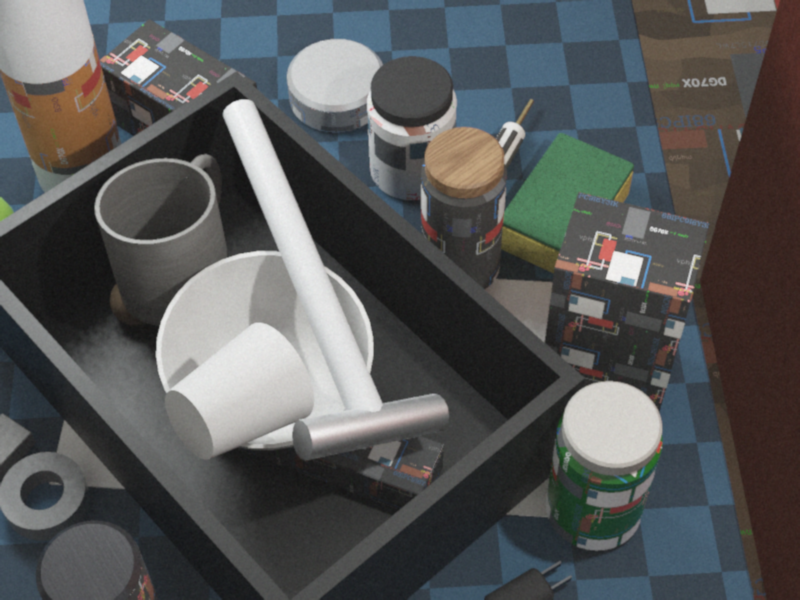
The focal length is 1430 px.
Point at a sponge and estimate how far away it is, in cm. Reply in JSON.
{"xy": [556, 195], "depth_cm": 116.0}
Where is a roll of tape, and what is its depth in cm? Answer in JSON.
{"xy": [35, 476], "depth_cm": 105.0}
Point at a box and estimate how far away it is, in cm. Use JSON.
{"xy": [623, 292], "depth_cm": 95.8}
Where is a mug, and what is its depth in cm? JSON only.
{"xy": [156, 214], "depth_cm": 110.5}
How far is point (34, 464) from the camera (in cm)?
105.0
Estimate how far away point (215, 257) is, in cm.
105.8
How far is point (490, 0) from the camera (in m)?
1.338
